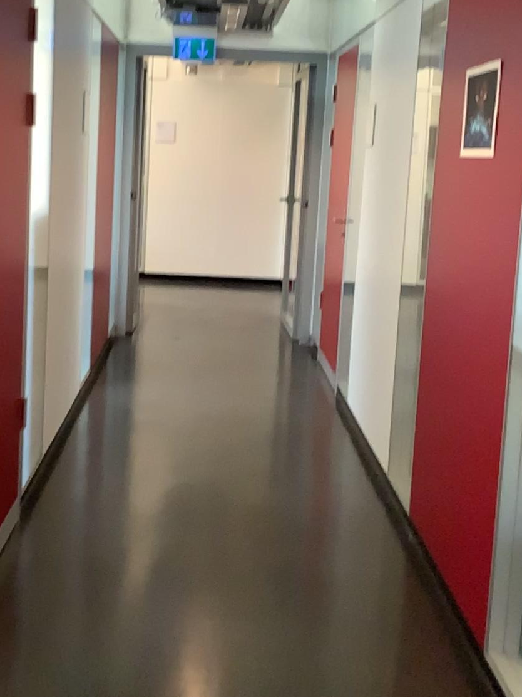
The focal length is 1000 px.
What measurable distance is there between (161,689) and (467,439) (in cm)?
119

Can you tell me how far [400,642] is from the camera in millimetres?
3143

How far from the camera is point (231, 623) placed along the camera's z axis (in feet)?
10.3

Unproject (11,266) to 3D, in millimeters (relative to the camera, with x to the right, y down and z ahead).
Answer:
(-846, -278, 3333)

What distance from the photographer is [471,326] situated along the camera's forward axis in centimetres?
317

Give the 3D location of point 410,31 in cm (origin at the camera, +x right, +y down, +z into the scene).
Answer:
(67, -142, 443)

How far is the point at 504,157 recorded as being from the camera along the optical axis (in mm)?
2907

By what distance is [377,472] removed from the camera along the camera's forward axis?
466cm

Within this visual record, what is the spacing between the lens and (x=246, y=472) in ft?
14.9

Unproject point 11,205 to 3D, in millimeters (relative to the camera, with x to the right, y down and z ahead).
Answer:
(-833, -478, 3265)

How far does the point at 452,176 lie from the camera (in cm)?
344

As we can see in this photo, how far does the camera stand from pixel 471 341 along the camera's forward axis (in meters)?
3.17

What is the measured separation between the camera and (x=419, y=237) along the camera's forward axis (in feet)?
12.8
